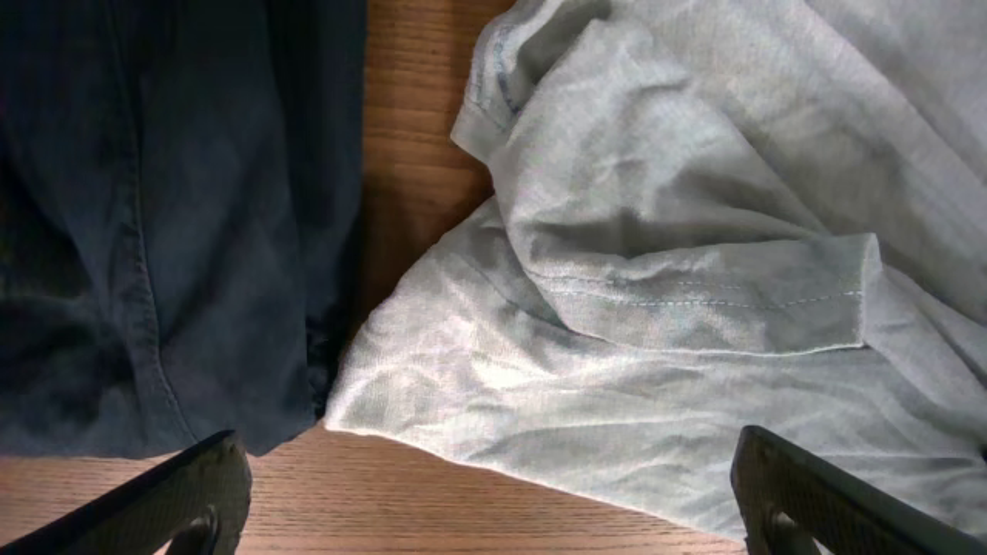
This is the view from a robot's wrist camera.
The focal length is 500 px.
Input: Along the approach axis only, how far from the fingertips to the cloth at column 711, row 276? Measure in centimeters.
Output: 7.3 centimeters
Input: Work out how far left or right the cloth at column 711, row 276 is from the claw. Measure in centimeters.
Output: right by 7.0 centimeters
